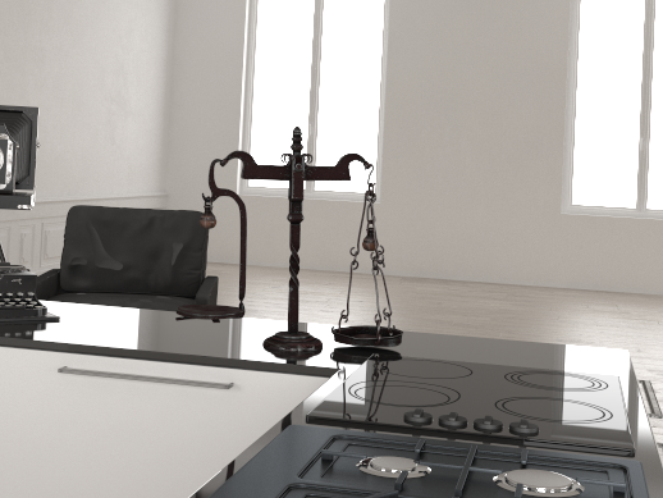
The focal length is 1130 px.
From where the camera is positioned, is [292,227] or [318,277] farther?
[318,277]

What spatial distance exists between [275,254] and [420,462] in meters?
11.9

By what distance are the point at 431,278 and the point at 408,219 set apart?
0.72 m

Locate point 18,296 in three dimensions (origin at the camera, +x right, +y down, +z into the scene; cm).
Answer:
(-77, 11, 279)

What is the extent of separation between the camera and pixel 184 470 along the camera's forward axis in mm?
2371

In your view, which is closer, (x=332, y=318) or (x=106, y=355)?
(x=106, y=355)

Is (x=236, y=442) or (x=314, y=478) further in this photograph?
(x=236, y=442)

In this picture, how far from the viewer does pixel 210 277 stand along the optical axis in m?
6.57

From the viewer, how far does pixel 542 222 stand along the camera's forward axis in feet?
42.0

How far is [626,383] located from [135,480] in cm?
102

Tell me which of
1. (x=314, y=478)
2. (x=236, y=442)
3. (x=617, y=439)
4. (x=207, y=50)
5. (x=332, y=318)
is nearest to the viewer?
(x=314, y=478)

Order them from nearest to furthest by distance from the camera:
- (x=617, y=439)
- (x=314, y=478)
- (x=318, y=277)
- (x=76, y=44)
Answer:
(x=314, y=478), (x=617, y=439), (x=76, y=44), (x=318, y=277)

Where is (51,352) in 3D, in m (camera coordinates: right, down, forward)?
(-0.59, 0.22, 2.42)

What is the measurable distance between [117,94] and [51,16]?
5.75 feet

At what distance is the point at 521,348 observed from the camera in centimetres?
266

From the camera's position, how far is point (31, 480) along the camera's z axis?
2.44m

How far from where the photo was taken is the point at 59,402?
7.94 feet

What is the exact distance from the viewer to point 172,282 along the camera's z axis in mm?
6415

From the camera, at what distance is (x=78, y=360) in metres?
2.40

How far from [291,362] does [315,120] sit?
11213 mm

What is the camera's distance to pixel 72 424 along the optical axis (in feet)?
7.93

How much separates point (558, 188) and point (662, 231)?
1200 mm

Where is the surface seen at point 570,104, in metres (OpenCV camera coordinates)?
(2.71, -1.64, 12.78)
